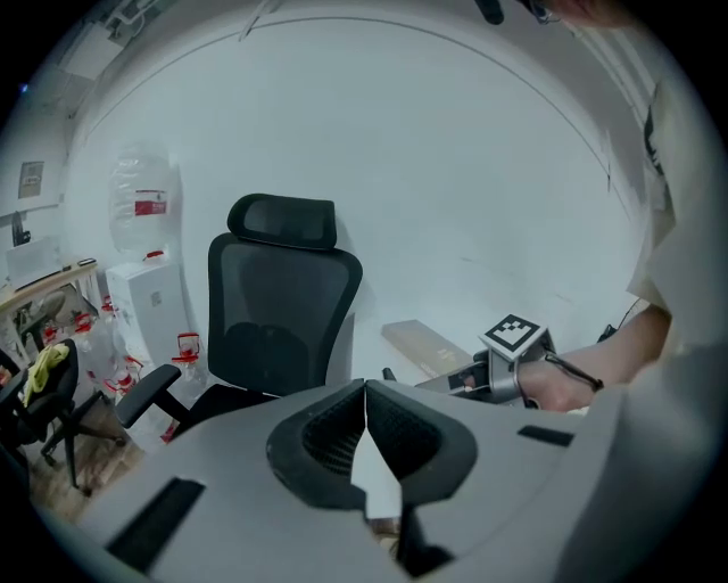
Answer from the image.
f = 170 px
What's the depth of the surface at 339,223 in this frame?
about 59.7 centimetres

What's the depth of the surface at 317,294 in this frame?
about 54.2 centimetres

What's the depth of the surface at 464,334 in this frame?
about 75.9 centimetres

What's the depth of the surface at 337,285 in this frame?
about 54.3 centimetres

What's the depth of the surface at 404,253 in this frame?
about 63.6 centimetres

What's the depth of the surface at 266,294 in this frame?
about 52.7 centimetres

